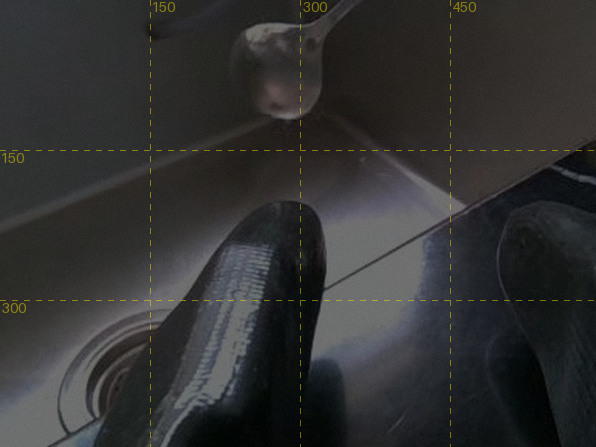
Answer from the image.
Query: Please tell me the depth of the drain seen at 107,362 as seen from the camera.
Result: 0.435 m
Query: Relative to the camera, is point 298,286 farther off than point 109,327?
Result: no
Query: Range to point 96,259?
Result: 0.511 m
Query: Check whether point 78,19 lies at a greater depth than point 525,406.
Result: yes
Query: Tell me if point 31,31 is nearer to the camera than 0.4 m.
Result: no
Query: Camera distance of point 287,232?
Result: 0.085 m
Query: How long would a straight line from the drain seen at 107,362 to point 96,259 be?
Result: 0.104 m
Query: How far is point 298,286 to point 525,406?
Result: 0.041 m
